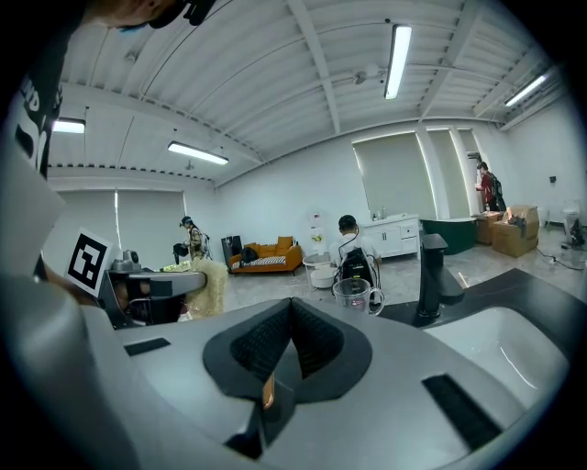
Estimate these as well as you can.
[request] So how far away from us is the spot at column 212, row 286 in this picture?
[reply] 0.17m.
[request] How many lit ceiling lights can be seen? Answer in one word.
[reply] Four
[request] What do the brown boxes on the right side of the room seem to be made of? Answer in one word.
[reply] Cardboard
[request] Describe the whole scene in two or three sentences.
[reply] A wide-angle view shows a large, bright room with pale walls and a white ribbed ceiling, with a dark gripper in the foreground beside a white basin. Several people are spread around the room, some wearing backpacks or other gear. An orange sofa, white cabinets, and brown boxes stand toward the back.
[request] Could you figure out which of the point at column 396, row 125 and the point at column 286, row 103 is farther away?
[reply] The point at column 396, row 125.
